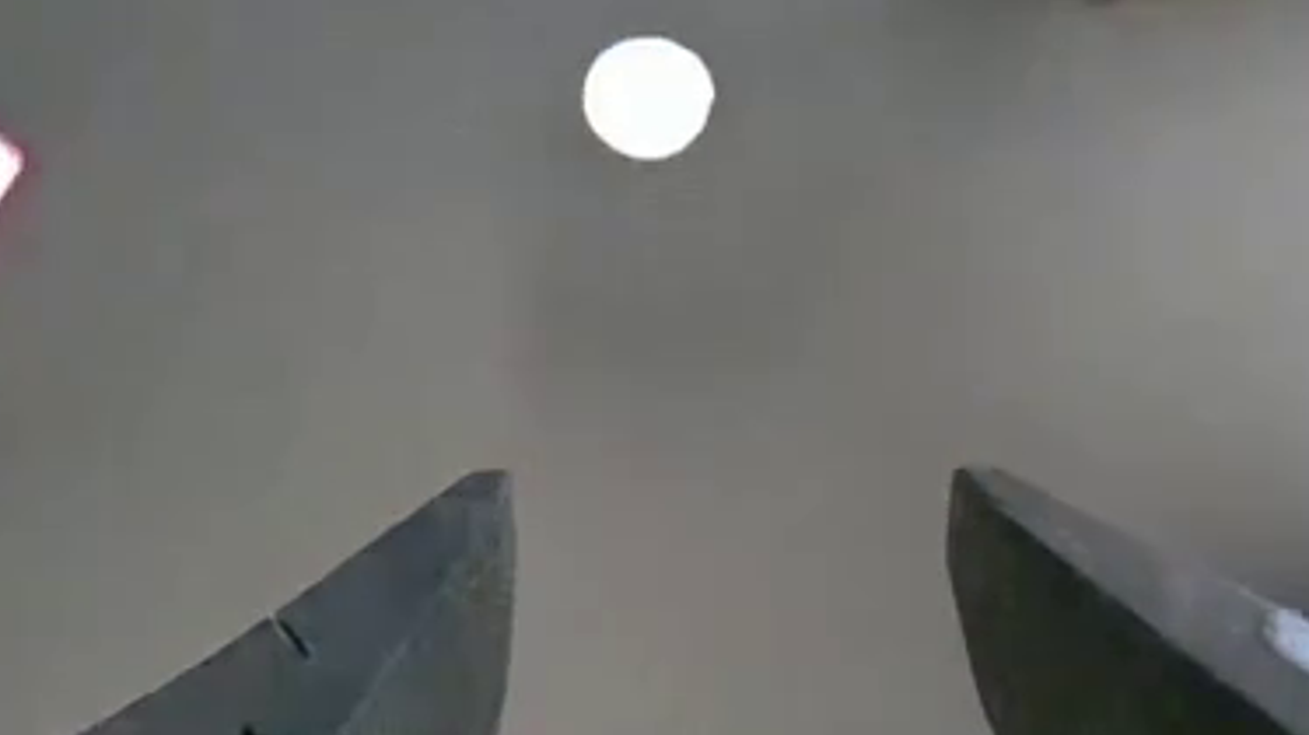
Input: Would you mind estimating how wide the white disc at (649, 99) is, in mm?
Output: Probably around 36 millimeters.
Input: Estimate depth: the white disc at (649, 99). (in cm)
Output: Roughly 32.4 centimeters.
